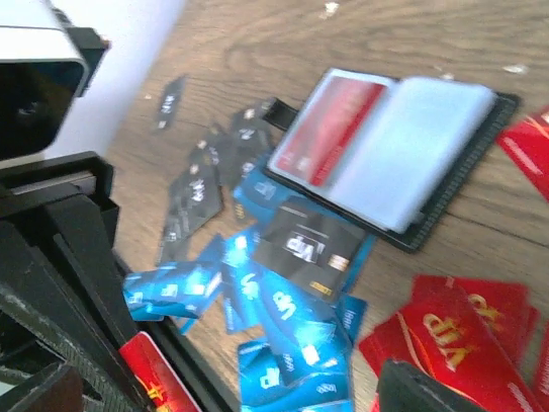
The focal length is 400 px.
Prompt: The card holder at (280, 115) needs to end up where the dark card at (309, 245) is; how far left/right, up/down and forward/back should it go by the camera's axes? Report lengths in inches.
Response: 0.5 right / 4.5 down / 2.5 back

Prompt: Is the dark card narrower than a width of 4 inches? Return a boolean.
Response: true

